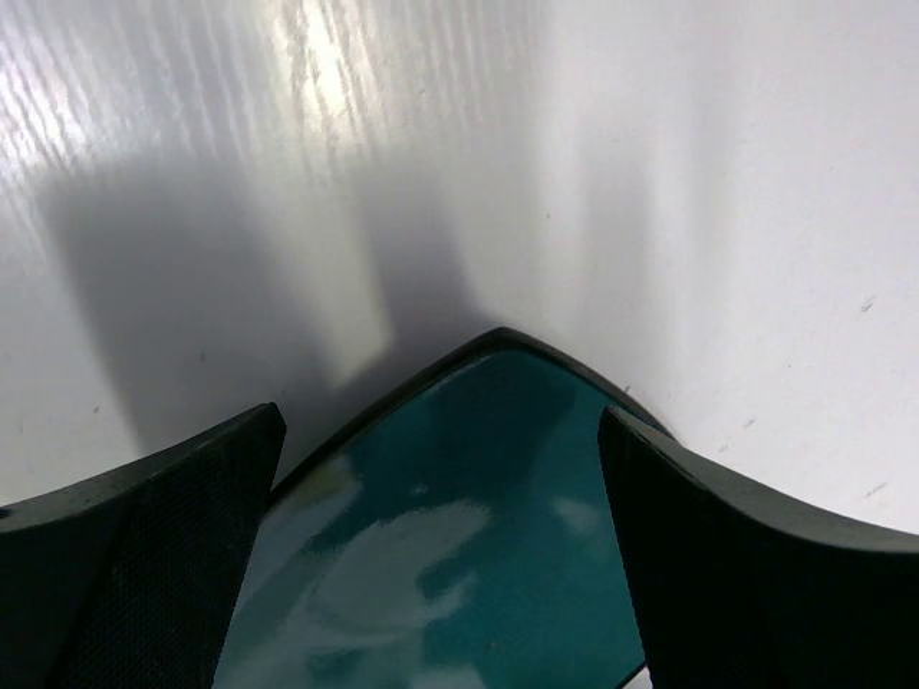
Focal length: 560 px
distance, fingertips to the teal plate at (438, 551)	5.2 centimeters
